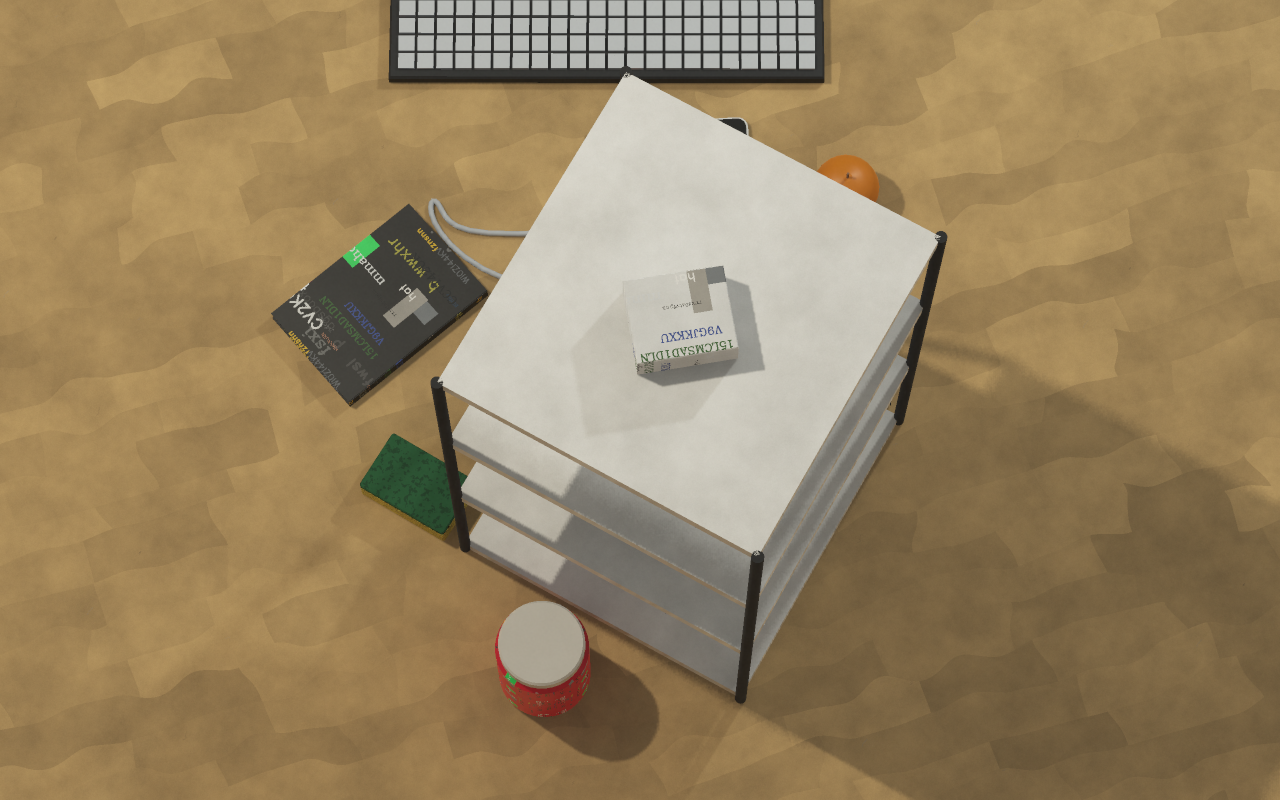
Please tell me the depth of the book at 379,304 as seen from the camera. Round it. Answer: 356 cm
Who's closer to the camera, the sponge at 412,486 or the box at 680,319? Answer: the box
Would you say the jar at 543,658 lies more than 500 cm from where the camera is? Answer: no
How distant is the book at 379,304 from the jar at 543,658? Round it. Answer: 43 cm
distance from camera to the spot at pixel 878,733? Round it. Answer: 345 cm
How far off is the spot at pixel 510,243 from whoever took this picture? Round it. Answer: 359 cm
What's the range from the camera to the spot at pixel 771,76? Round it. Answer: 363 cm
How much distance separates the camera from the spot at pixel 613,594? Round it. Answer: 347 cm
